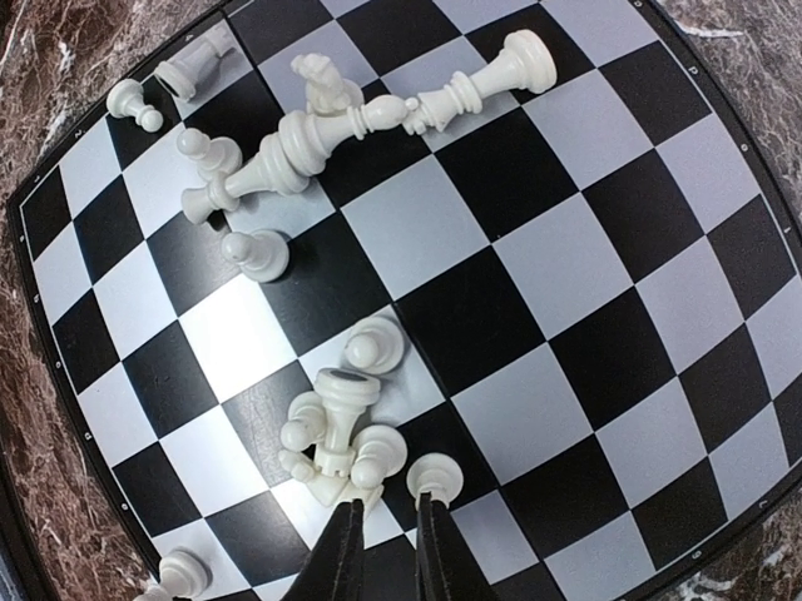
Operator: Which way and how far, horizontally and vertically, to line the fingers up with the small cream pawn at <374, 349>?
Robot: Left: 0.00 m, up: 0.03 m
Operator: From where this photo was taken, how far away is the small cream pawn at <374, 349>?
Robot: ~0.11 m
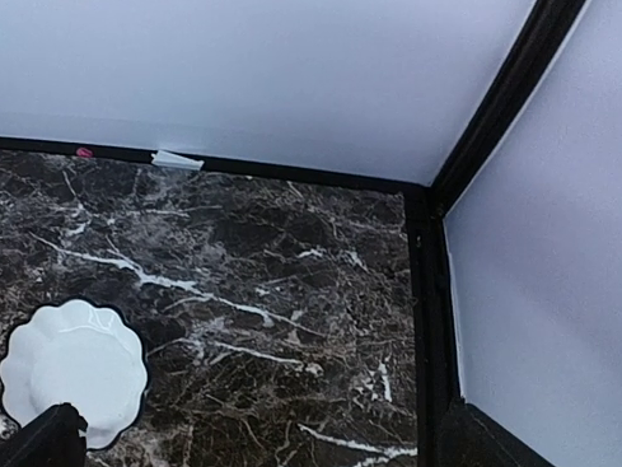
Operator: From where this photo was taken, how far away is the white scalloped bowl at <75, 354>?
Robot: ~0.37 m
